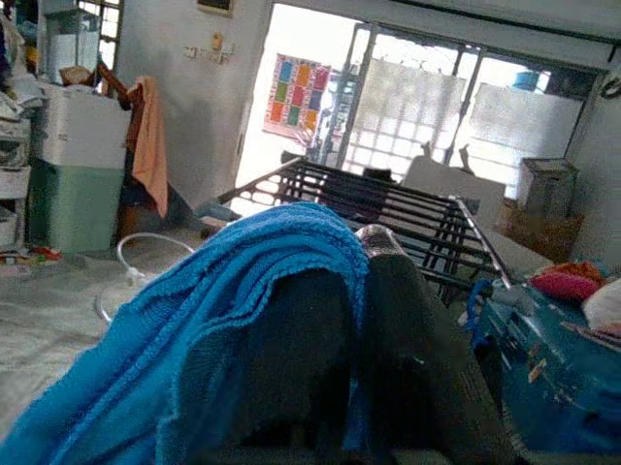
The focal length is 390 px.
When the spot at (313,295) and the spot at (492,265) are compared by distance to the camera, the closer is the spot at (313,295).
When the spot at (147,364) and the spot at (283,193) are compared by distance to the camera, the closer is the spot at (147,364).
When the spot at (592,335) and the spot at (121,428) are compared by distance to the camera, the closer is the spot at (121,428).
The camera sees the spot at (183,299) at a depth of 3.1 inches.
